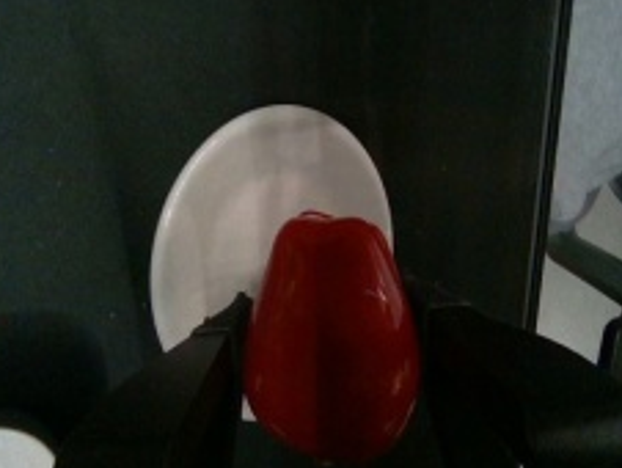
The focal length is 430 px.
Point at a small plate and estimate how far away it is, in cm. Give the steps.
Position in the image: (262, 213)
Endpoints: (153, 256), (368, 156)
Size in pixels = sqrt((368 - 153)^2 + (256 - 156)^2) = 237 px
Actual size ≈ 9.4 cm
Depth = focal length * actual size / size in pixels = 430 * 9.4 / 237 = 17.1 cm
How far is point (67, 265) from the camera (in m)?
0.165
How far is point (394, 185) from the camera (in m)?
0.215
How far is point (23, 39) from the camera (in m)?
0.143
